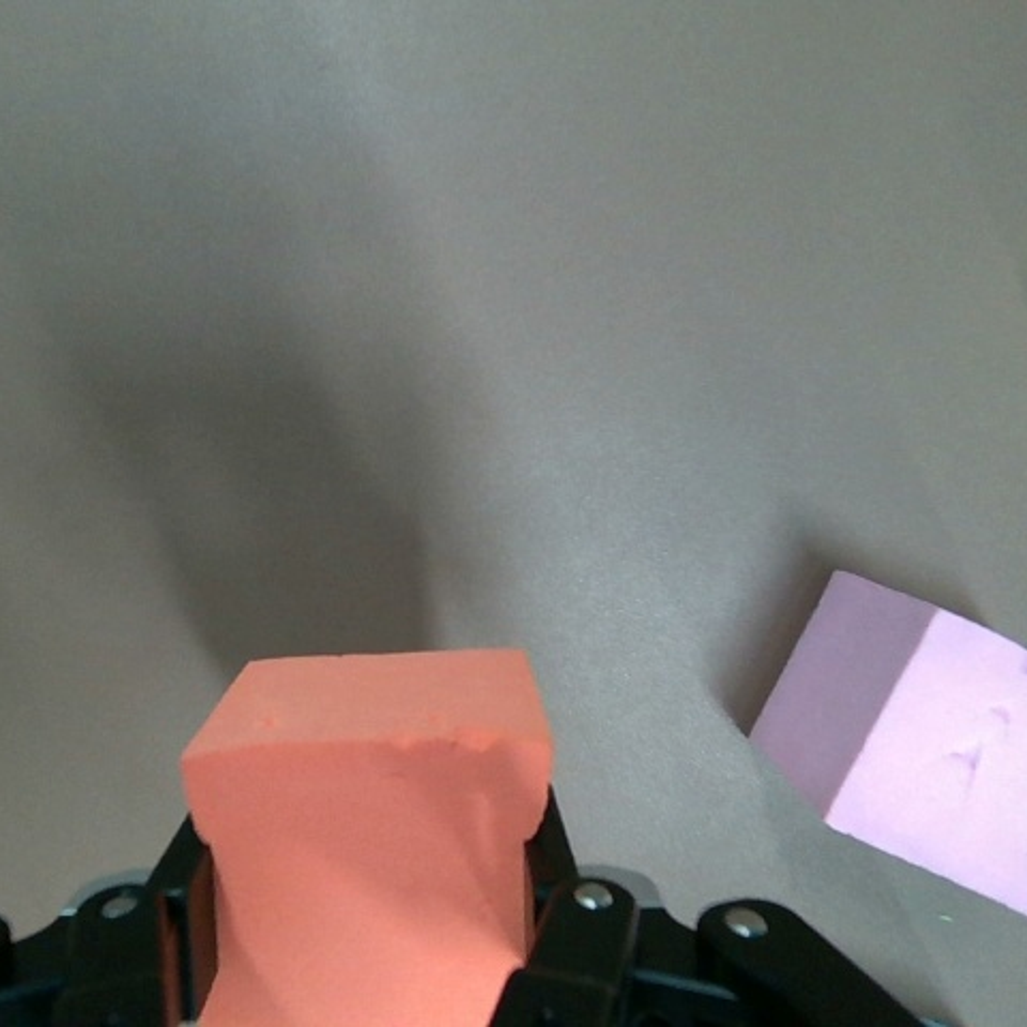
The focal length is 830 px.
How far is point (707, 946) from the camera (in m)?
0.105
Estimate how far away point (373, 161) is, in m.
0.254
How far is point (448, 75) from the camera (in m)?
0.251
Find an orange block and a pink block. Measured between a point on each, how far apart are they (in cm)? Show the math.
Orange block: pixel (369, 790), depth ≈ 13.4 cm
Pink block: pixel (948, 747), depth ≈ 20.7 cm
Offset across the image ≈ 14.1 cm
Depth offset = 20.7 - 13.4 = 7.3 cm
Straight-line distance = √(offset across the image² + depth offset²) = √(14.1² + 7.3²) = 15.9 cm
